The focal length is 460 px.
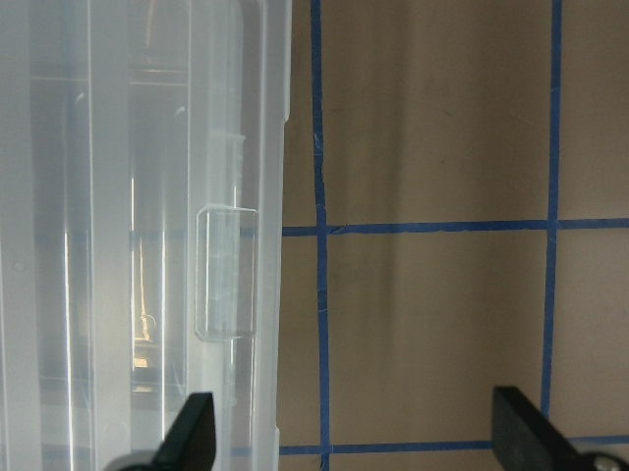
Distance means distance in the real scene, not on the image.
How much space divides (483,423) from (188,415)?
451 mm

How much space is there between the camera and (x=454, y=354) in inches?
19.09

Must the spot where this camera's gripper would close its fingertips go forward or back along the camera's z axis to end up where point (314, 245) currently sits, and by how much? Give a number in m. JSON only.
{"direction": "forward", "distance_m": 0.310}

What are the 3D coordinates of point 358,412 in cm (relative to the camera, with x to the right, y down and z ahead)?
(4.5, 19.0, 49.0)

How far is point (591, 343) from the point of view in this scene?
0.485 m

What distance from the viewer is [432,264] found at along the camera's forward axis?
0.474 meters

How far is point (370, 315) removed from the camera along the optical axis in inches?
18.86

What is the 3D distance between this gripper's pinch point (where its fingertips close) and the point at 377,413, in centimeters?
36.1

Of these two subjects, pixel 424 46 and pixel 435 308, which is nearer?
pixel 424 46

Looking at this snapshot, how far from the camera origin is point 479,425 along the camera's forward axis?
49.4 centimetres

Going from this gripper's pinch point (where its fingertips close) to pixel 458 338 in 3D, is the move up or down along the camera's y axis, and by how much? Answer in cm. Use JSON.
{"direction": "down", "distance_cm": 5.1}

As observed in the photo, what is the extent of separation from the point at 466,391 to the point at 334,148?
293 millimetres

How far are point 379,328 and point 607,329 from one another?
0.797ft

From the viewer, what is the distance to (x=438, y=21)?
44.7 cm

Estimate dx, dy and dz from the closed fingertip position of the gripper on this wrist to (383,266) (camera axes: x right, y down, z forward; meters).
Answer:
(0.058, -0.026, 0.314)

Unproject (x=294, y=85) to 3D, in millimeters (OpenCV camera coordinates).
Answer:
(-22, -148, 452)

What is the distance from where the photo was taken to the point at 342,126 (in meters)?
0.457

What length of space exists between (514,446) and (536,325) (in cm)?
39.7

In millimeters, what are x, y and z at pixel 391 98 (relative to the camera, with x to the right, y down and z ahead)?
(75, -137, 455)

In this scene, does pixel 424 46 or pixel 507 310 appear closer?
pixel 424 46

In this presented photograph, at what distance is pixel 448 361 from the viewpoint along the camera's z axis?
0.486 m

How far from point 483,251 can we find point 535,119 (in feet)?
0.469

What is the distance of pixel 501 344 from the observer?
1.589ft

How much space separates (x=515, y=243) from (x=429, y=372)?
16.2cm
